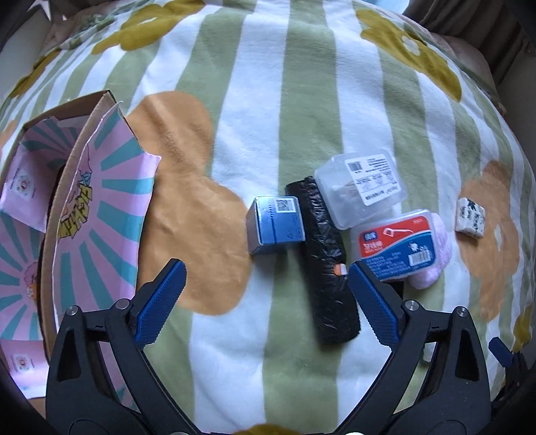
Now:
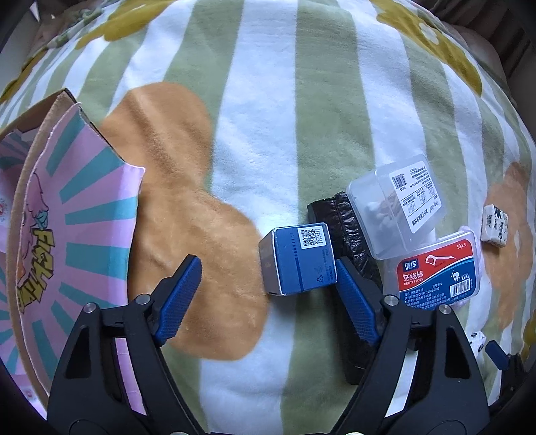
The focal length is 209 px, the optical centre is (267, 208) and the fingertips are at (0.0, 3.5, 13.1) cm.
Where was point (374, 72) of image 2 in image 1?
[349, 84]
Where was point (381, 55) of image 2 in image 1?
[357, 68]
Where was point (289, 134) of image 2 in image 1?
[273, 135]
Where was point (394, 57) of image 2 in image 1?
[368, 70]
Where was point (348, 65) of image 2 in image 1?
[327, 78]
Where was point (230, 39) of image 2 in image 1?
[230, 56]
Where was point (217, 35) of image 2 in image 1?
[220, 52]
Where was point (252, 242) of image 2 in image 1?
[241, 214]
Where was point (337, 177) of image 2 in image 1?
[310, 168]
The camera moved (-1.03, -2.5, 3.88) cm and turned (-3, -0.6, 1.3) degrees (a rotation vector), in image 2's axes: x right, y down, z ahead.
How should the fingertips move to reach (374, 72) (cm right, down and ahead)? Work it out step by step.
In image 1: (349, 84)
Lens distortion: too large to triangulate
Depth ≈ 15.9 cm
Right of the camera ≈ 10.9 cm
Down from the camera ≈ -14.0 cm
From the fingertips = (right, down, depth) - fingertips = (10.9, -14.0, 15.9) - (0.0, 3.5, 13.1) = (10.9, -17.5, 2.8) cm
Would closing now pinch that exact spot? no
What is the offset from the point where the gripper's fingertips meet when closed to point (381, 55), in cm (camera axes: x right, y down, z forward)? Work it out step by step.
In image 1: (357, 68)
Lens distortion: too large to triangulate
Depth ≈ 15.8 cm
Right of the camera ≈ 12.7 cm
Down from the camera ≈ -17.1 cm
From the fingertips = (right, down, depth) - fingertips = (12.7, -17.1, 15.8) - (0.0, 3.5, 13.1) = (12.7, -20.6, 2.7) cm
Would closing now pinch that exact spot? no
